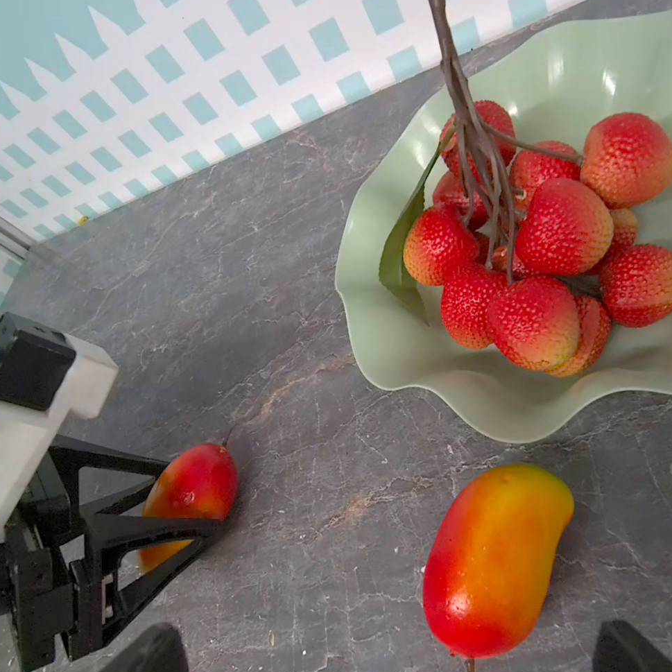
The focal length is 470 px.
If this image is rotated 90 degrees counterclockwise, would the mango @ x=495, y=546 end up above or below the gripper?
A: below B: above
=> B
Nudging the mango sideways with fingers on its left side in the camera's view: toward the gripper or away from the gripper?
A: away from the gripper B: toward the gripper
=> A
